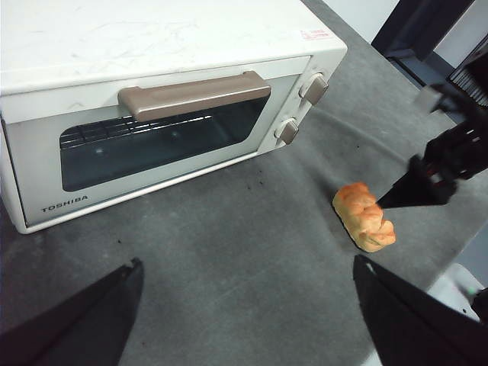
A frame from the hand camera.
Operator: Would moving the gripper 6 inches in its pointing direction leave it still before the bread at 364,216?
Robot: Yes
Operator: How far to the side of the end effector does the bread at 364,216 lie? A rough figure will do. Say it as you would aloud.
Robot: Right by six inches
